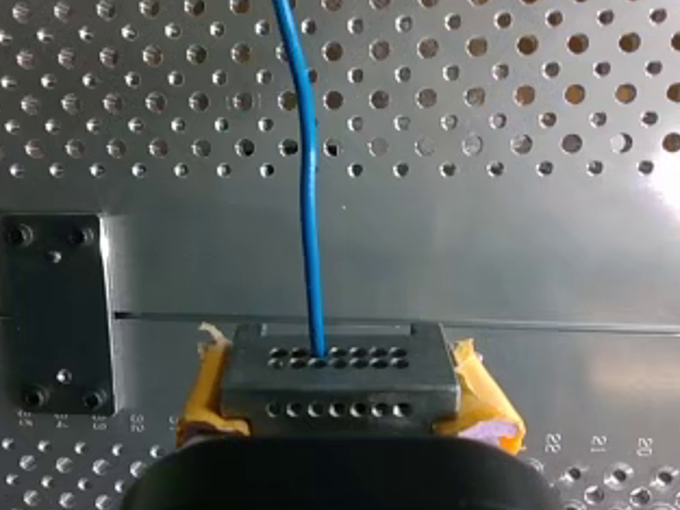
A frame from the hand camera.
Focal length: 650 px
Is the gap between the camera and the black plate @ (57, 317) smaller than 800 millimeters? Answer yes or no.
yes

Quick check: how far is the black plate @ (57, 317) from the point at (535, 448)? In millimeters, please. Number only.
235

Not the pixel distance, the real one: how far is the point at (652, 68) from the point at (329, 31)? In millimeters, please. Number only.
134

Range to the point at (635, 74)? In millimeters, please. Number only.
271

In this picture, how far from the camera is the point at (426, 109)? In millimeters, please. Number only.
282

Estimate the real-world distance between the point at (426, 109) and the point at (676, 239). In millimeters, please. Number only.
119

